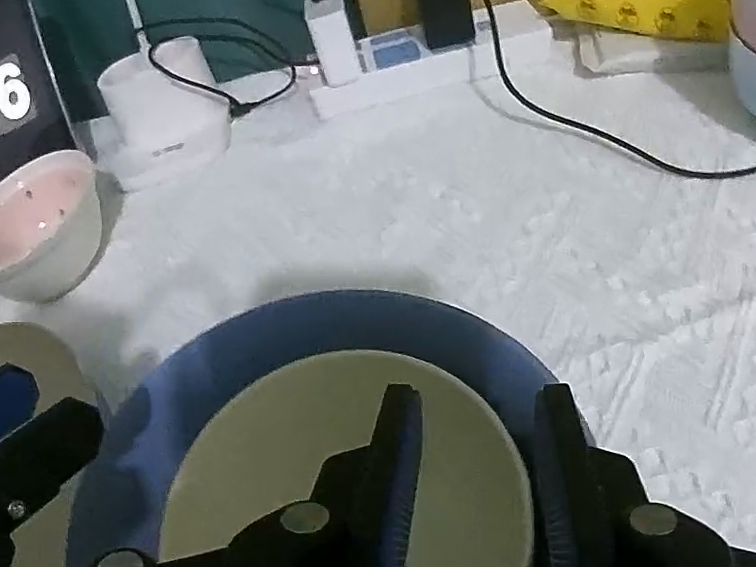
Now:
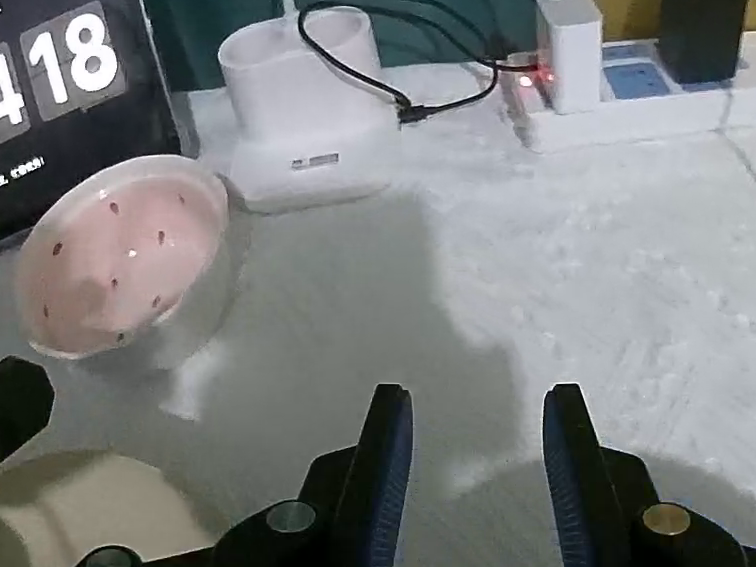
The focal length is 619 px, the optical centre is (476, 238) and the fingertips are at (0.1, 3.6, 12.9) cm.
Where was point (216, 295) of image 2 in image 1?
[91, 240]
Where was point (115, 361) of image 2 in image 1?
[20, 284]
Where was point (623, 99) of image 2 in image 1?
[382, 68]
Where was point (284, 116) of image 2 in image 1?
[148, 123]
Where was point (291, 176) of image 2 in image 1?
[152, 162]
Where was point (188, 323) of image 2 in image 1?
[67, 249]
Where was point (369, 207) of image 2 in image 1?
[200, 174]
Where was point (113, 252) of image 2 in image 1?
[28, 224]
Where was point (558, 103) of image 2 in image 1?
[329, 78]
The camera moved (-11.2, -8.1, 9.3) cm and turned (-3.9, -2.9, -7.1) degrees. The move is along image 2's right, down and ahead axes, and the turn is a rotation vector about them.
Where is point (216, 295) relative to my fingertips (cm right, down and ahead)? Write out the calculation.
In image 1: (91, 240)
Lens distortion: too large to triangulate
Estimated depth ≈ 25.7 cm
Right of the camera ≈ -11.6 cm
Down from the camera ≈ 2.5 cm
From the fingertips = (right, down, depth) − fingertips = (-11.6, 2.5, 25.7) − (0.1, 3.6, 12.9) = (-11.7, -1.1, 12.8) cm
Would closing now pinch that exact spot? no
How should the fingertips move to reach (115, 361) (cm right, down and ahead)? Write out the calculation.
In image 1: (20, 284)
Lens distortion: too large to triangulate
Estimated depth ≈ 22.2 cm
Right of the camera ≈ -15.0 cm
Down from the camera ≈ 5.1 cm
From the fingertips = (right, down, depth) − fingertips = (-15.0, 5.1, 22.2) − (0.1, 3.6, 12.9) = (-15.1, 1.5, 9.3) cm
Would closing now pinch that exact spot? no
